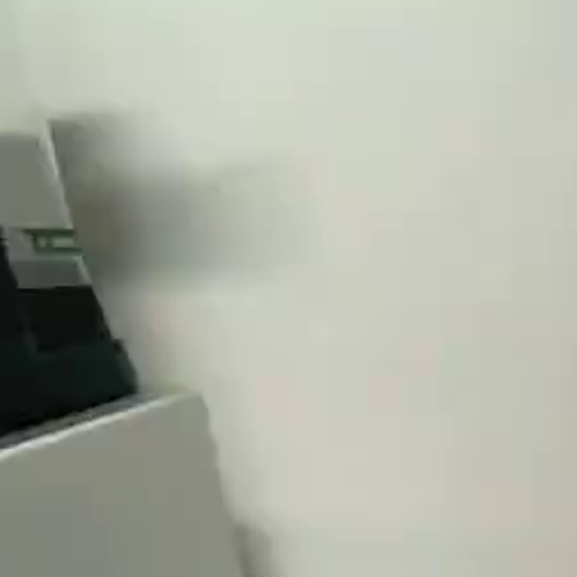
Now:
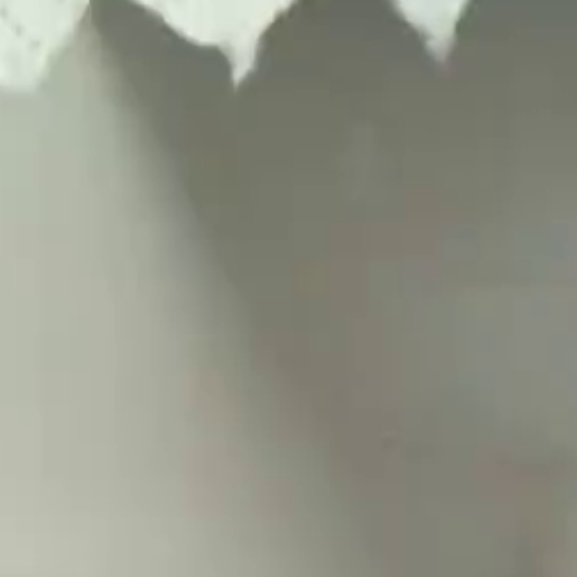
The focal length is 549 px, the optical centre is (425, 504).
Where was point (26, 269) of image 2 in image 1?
[523, 234]
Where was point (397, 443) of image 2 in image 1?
out of view
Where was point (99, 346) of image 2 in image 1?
[559, 304]
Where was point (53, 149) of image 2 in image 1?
out of view
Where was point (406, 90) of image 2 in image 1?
out of view
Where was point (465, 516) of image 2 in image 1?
out of view
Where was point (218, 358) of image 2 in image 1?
out of view
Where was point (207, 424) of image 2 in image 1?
out of view
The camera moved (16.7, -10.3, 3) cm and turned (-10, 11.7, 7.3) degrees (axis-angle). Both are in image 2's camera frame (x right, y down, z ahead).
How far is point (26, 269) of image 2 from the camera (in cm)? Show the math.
In image 1: (523, 234)
Lens distortion: small
Corrected for the turn = (523, 234) rotated by (10, -11.7, -7.3) degrees = (369, 102)
Disparity in x = 369 - 26 = 343 px
Pixels from centre = 369 - 425 = -56 px
Depth = (focal length × move right - pixels from centre × move ahead) / disparity = (549 × 16.7 - (-56) × 3) / 343 = (9168.3 - (-168)) / 343 = 9336.3 / 343 = 27.2 cm
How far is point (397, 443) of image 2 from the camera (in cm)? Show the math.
In image 1: out of view, so can't triangulate
Estimated depth ≈ 30.3 cm
